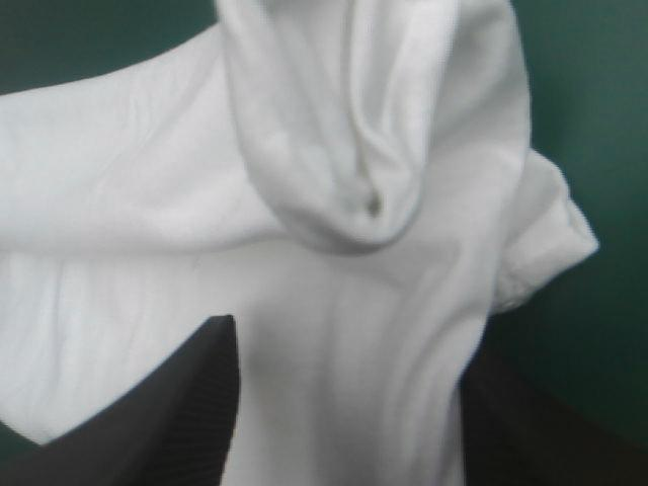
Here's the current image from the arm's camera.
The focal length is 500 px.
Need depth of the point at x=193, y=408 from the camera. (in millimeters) 87 mm
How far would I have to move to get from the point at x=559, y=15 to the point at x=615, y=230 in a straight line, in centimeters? 4.7 cm
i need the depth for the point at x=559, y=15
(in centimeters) 10.9 cm
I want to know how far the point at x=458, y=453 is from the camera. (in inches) 3.9 in
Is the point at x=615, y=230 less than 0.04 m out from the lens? nope
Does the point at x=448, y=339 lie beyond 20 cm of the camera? nope
